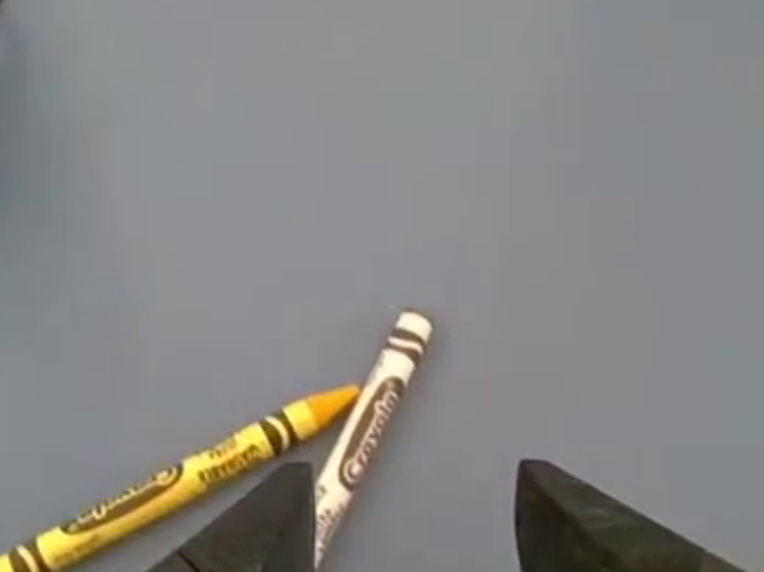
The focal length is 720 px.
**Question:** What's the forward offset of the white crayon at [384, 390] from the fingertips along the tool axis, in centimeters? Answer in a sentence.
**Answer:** Counting only the direction the gripper points, the white crayon at [384, 390] is ahead of the jaw tips by 6.0 cm.

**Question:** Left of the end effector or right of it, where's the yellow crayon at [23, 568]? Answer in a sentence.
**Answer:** To reach the yellow crayon at [23, 568], the hand has to go left.

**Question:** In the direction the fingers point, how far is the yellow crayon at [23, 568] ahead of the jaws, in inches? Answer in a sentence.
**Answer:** Looking down the gripper's axis, the fingertips are behind the yellow crayon at [23, 568] by 1.3 in.

